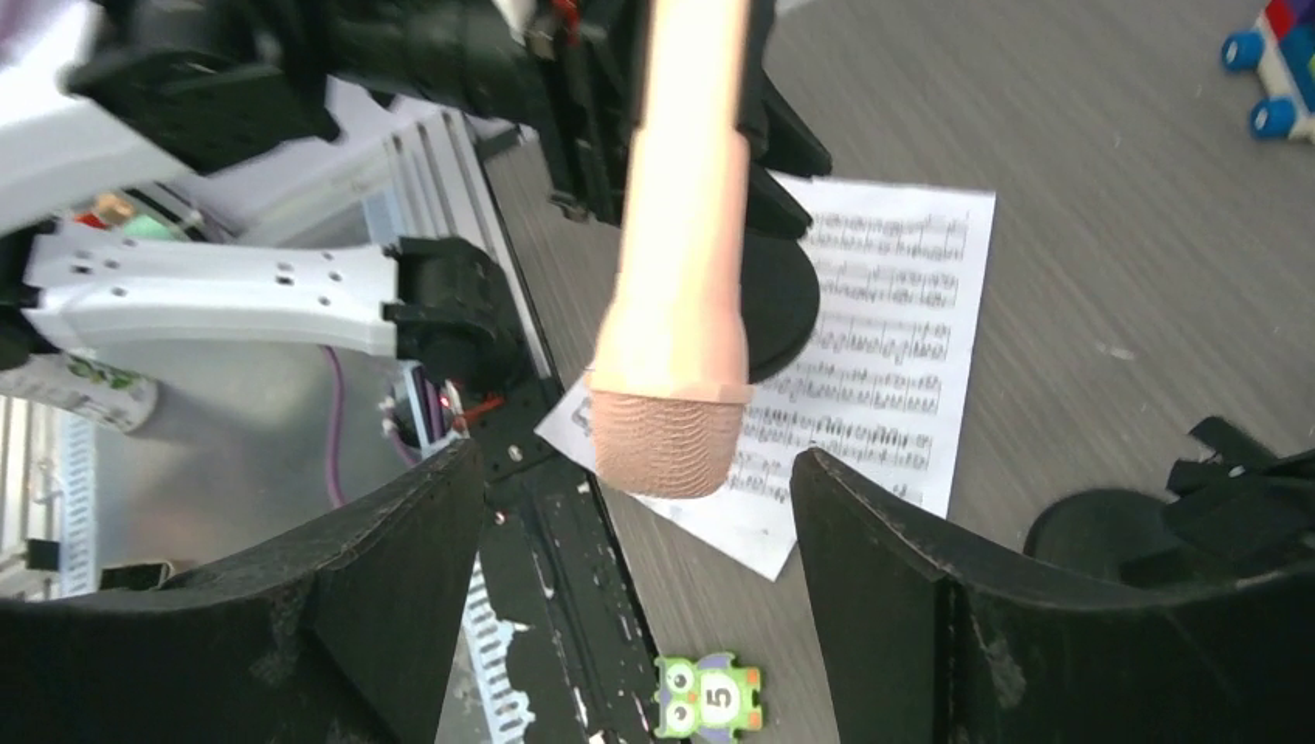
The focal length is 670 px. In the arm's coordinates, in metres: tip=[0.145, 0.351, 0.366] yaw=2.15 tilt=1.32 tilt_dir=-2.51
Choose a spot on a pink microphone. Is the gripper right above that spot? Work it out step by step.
Pink microphone: pixel (669, 375)
Spot straight below the gripper: (670, 504)
Error right in the image ≈ 0.005 m
Error up in the image ≈ 0.028 m
Image right, in the arm's axes = (cos(yaw), sin(yaw)) = (cos(2.15), sin(2.15)) = (-0.547, 0.837)
Image up, in the arm's axes = (-sin(yaw), cos(yaw)) = (-0.837, -0.547)
Move = error right × image right + error up × image up = 0.005 × (-0.547, 0.837) + 0.028 × (-0.837, -0.547) = (-0.026, -0.011) m
Target = tip + move = (0.145, 0.351) + (-0.026, -0.011) = (0.119, 0.340) m
Distance to move = √((-0.026)² + (-0.011)²) = 0.028 m
Lined up (within 0.02 m)? 0.028 ≥ 0.02, so no
